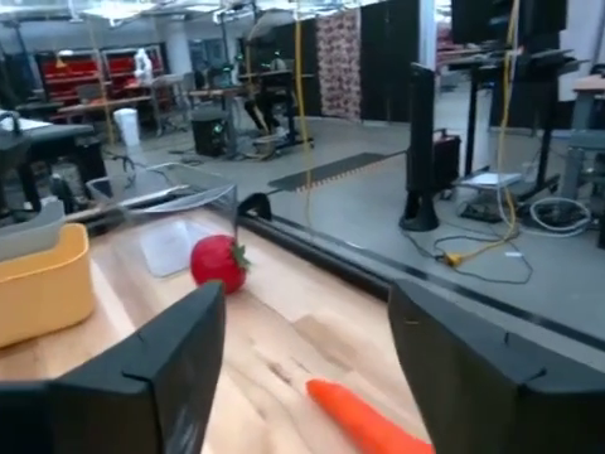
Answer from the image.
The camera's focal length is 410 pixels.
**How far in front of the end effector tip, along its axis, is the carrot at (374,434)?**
100 millimetres.

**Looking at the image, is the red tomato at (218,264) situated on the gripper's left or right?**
Left.

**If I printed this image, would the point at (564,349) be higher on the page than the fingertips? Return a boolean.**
False.

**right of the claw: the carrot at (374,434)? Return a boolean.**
True

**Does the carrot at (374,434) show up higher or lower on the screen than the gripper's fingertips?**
Lower.

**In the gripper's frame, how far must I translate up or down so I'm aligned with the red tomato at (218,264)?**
Down: 141 millimetres.

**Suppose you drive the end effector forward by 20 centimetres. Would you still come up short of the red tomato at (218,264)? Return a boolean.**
True

